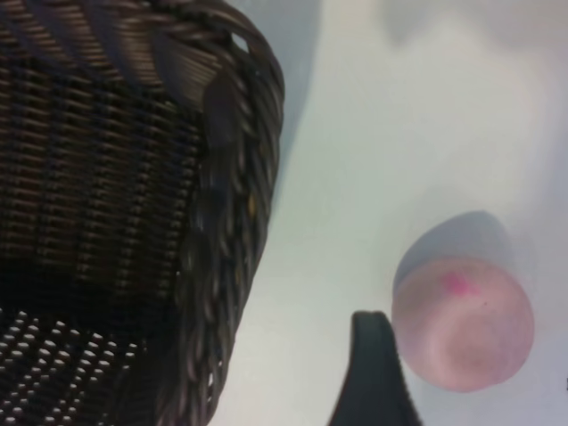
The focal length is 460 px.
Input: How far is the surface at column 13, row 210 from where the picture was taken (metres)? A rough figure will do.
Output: ~0.23 metres
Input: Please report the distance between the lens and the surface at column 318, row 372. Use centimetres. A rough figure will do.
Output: ~28 centimetres
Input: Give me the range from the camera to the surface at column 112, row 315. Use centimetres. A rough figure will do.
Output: ~24 centimetres
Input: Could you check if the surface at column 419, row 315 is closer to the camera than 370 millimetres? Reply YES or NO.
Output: YES
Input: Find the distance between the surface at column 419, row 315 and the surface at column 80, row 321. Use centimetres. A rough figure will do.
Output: ~18 centimetres
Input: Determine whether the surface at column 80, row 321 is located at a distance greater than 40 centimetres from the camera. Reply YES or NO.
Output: NO
